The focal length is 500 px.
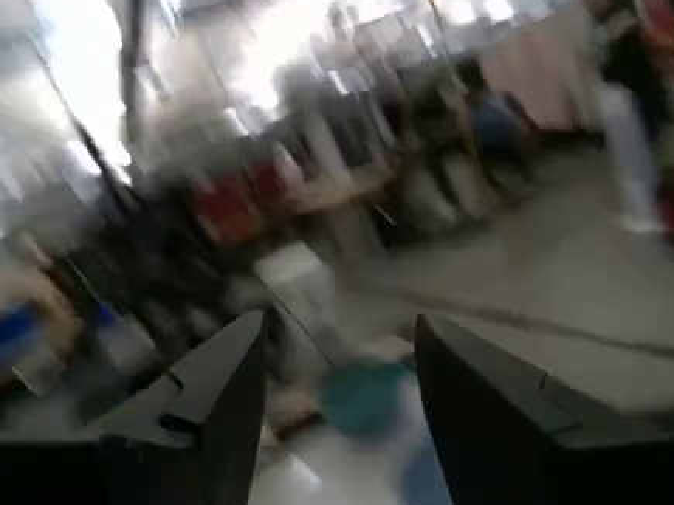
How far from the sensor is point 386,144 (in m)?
4.208

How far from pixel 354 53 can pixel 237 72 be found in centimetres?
92.5

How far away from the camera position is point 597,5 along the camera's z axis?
2.853 meters

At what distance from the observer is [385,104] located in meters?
4.122

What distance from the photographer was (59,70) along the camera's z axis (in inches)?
128.31

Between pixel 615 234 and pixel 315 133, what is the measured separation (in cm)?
221.0

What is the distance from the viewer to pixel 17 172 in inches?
128.32

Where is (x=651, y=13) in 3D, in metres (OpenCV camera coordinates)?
(1.674, -1.283, 2.844)

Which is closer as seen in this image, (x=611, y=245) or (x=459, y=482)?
(x=459, y=482)

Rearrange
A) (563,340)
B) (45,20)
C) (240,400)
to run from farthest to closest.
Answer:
(45,20), (563,340), (240,400)

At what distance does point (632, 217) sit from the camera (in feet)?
10.766

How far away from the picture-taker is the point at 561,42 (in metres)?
4.094

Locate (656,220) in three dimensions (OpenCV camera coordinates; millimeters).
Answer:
(1901, -192, 3201)

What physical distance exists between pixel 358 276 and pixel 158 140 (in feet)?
6.042

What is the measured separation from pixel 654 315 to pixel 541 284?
2.150ft

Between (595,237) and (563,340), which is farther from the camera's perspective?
(595,237)

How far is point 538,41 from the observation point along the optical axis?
13.376ft

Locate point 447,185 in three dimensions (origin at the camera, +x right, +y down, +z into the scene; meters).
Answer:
(0.919, -0.572, 4.381)

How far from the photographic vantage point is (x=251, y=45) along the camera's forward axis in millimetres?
3795

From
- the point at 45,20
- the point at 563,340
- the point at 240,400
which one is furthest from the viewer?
the point at 45,20

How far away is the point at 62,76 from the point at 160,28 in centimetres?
78.5

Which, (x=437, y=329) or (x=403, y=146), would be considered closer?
(x=437, y=329)

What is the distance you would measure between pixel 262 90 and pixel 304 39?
508 millimetres
